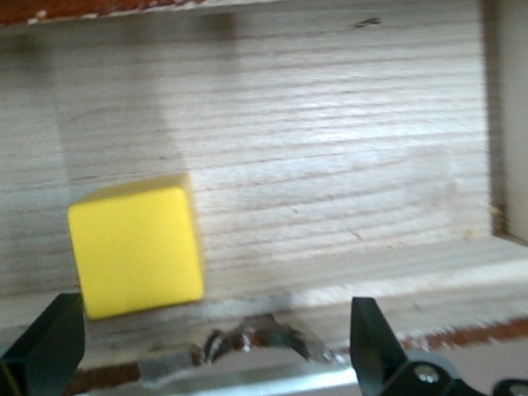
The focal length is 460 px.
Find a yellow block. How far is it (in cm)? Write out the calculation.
Position in the image: (137, 250)
Edges: (74, 259), (198, 235)
Apparent span = √((198 - 74)² + (259 - 235)²) = 126 px
Real span ≈ 5.2 cm
Depth = focal length × real span / apparent span = 460 × 5.2 / 126 = 19.0 cm
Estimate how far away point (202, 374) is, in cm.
21.8
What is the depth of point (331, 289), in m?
0.217
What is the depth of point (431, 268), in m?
0.225
